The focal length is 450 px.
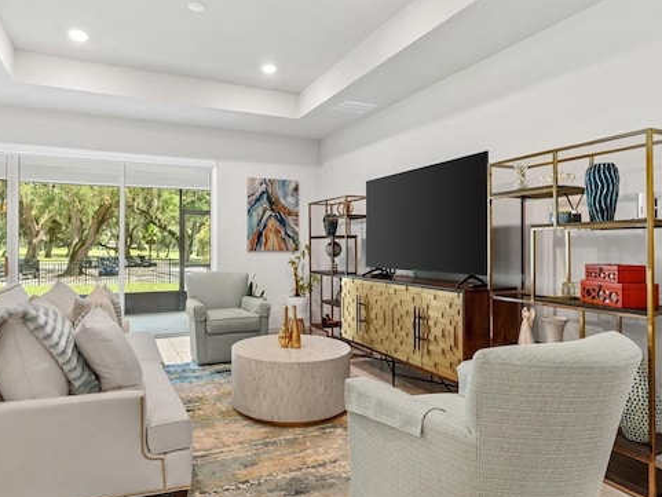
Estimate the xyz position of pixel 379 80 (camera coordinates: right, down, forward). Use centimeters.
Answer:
(42, -150, 400)

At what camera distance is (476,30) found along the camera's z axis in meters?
3.15

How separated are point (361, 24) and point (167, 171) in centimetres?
327

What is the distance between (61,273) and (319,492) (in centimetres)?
446

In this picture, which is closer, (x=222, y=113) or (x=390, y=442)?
(x=390, y=442)

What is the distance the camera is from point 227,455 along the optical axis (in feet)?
8.10

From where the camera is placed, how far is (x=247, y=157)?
5742 millimetres

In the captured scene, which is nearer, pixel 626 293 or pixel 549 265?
pixel 626 293

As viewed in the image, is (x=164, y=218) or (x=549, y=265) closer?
(x=549, y=265)

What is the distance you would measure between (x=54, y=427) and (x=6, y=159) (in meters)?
4.38

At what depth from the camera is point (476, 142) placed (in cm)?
371

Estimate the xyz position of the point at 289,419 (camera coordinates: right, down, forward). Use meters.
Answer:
(-0.27, 1.09, 2.85)

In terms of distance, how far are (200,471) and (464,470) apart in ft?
4.82

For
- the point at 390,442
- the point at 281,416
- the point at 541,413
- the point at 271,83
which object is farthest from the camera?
the point at 271,83

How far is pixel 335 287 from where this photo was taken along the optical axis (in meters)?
5.76

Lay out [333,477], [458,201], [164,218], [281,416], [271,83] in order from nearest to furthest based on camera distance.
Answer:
[333,477] < [281,416] < [458,201] < [271,83] < [164,218]

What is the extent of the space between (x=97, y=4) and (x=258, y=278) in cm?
355

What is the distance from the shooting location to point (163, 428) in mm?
1860

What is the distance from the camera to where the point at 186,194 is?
18.9ft

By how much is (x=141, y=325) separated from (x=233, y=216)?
1.86 meters

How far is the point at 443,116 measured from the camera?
13.2ft

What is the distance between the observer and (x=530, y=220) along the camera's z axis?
3317 mm

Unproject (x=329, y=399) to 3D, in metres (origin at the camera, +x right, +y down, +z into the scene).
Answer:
(-0.02, 1.00, 2.95)
